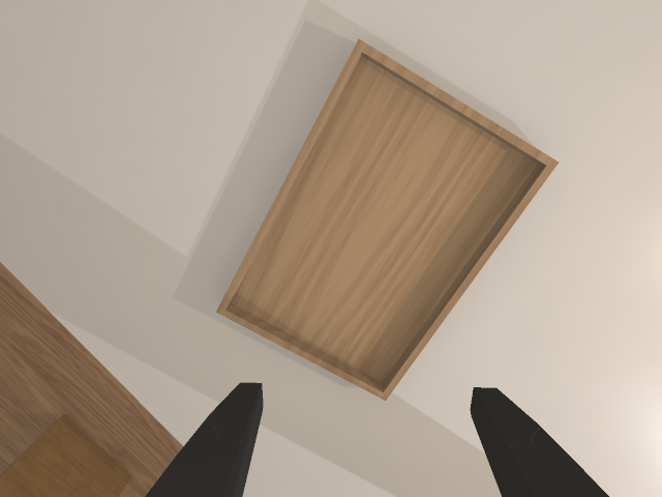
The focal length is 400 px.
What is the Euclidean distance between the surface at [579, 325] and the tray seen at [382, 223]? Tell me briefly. Roughly 16.2cm.
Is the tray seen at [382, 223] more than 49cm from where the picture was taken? no
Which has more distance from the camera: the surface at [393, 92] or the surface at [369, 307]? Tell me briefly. The surface at [369, 307] is deeper.
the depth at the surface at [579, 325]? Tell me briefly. Roughly 28.4cm from the viewpoint.
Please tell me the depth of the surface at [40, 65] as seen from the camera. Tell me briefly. I'd estimate 25.4cm.
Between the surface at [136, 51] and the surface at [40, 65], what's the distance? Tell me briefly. Looks like 6.4cm.
